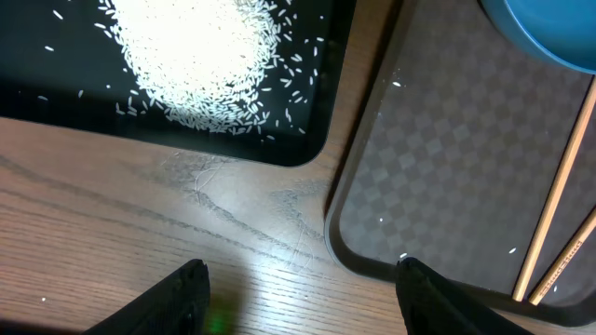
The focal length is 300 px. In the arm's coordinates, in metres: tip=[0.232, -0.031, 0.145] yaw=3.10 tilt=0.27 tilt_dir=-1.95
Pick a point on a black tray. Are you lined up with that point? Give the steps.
Black tray: at (40, 73)
Going straight down, the gripper lands at: (281, 170)
Error right in the picture ≈ -0.175 m
Error up in the picture ≈ 0.076 m
Picture right, in the arm's axes = (cos(yaw), sin(yaw)) = (cos(3.10), sin(3.10)) = (-0.999, 0.042)
Picture up, in the arm's axes = (-sin(yaw), cos(yaw)) = (-0.042, -0.999)
Move = error right × picture right + error up × picture up = -0.175 × (-0.999, 0.042) + 0.076 × (-0.042, -0.999) = (0.172, -0.083) m
Target = tip + move = (0.232, -0.031) + (0.172, -0.083) = (0.404, -0.114) m
Distance to move = √(0.172² + (-0.083)²) = 0.191 m
Lined up (within 0.02 m)? 0.191 ≥ 0.02, so no
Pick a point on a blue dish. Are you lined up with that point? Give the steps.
Blue dish: at (549, 26)
Going straight down, the gripper lands at: (281, 170)
Error right in the picture ≈ 0.208 m
Error up in the picture ≈ 0.115 m
Picture right, in the arm's axes = (cos(yaw), sin(yaw)) = (cos(3.10), sin(3.10)) = (-0.999, 0.042)
Picture up, in the arm's axes = (-sin(yaw), cos(yaw)) = (-0.042, -0.999)
Move = error right × picture right + error up × picture up = 0.208 × (-0.999, 0.042) + 0.115 × (-0.042, -0.999) = (-0.213, -0.106) m
Target = tip + move = (0.232, -0.031) + (-0.213, -0.106) = (0.019, -0.137) m
Distance to move = √((-0.213)² + (-0.106)²) = 0.238 m
Lined up (within 0.02 m)? 0.238 ≥ 0.02, so no
